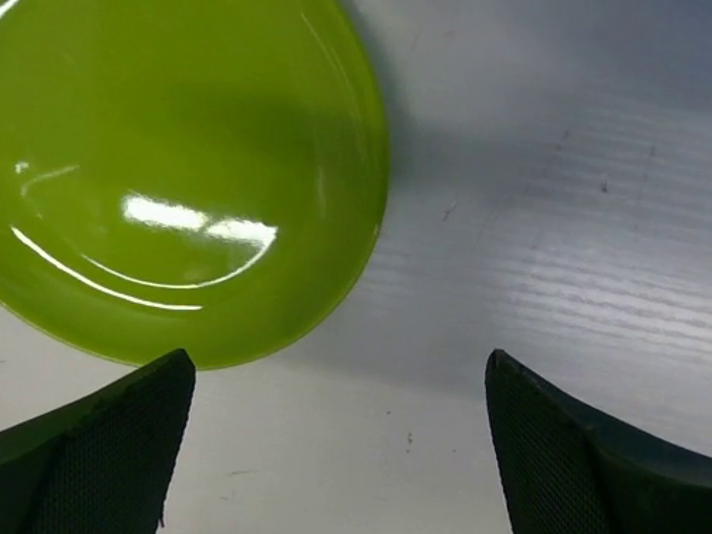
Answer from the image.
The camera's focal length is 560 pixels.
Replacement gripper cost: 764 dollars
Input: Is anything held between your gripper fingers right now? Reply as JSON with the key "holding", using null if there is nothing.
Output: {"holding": null}
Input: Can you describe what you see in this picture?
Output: A shiny green plate, partly out of frame, sits on a pale, scuffed surface, with my two gripper fingers showing at the bottom corners.
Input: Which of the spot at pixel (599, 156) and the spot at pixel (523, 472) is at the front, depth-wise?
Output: the spot at pixel (523, 472)
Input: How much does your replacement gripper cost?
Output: The replacement gripper costs 764 dollars.
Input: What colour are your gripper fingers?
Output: Black
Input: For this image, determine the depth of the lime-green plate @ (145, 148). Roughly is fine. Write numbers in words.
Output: eighteen centimetres
